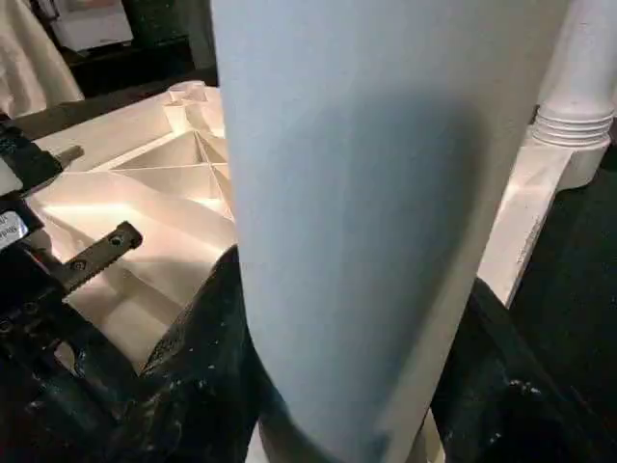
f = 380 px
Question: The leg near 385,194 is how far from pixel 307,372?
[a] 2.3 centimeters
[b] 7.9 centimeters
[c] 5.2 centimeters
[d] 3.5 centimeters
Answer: [d] 3.5 centimeters

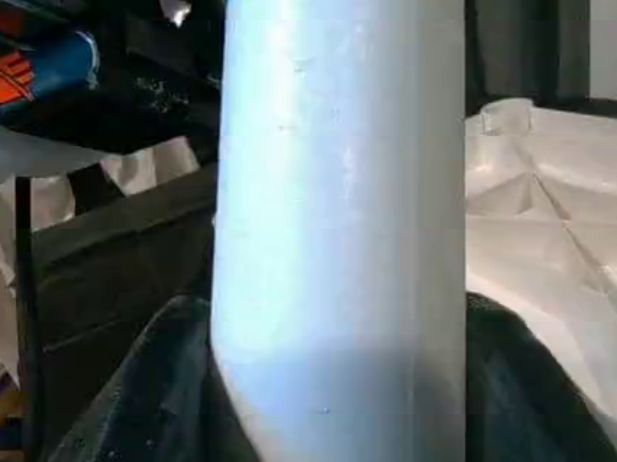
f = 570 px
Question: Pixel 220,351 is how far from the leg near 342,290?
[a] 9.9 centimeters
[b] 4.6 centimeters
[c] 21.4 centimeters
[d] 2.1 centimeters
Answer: [d] 2.1 centimeters

